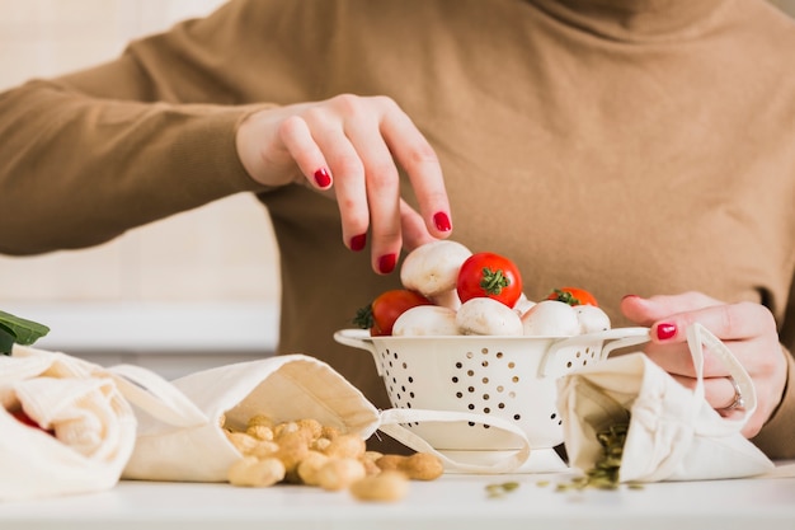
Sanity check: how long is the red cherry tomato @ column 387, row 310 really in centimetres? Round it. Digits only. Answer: 5
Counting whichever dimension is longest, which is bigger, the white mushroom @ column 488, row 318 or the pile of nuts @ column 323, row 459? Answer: pile of nuts
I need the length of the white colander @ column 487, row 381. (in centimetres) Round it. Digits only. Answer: 21
